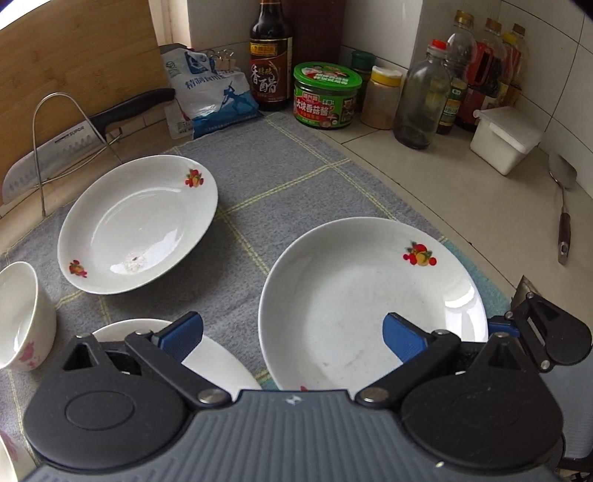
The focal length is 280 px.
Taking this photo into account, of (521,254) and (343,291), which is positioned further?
(521,254)

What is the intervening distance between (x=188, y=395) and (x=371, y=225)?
209mm

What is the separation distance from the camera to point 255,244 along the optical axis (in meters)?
0.254

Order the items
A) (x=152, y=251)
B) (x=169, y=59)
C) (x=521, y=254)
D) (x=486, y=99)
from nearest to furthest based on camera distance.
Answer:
(x=152, y=251) < (x=521, y=254) < (x=169, y=59) < (x=486, y=99)

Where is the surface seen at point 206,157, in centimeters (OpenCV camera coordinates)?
(-11.4, -11.9, 33.7)

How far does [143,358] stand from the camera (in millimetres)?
74

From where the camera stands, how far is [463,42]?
292mm

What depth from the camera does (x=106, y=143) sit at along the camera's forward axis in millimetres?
295

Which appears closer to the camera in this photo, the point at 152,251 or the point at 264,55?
the point at 152,251

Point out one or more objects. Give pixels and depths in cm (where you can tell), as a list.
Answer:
- wire rack [36,142]
- tabletop [444,193]: 32.0 cm
- knife [85,141]: 27.4 cm
- cup [22,318]
- green jar [328,96]: 34.4 cm
- grey checked cloth [296,178]: 31.5 cm

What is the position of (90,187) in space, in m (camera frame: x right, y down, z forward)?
(-0.238, -0.071, 0.253)

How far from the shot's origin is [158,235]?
25.2 centimetres

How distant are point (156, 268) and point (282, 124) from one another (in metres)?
0.289

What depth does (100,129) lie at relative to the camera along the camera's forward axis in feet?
0.914

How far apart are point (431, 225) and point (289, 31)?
1.134 feet

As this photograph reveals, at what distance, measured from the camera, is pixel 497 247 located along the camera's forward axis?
269 mm

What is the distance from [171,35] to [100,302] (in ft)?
1.637

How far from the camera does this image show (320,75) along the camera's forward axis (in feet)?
1.141
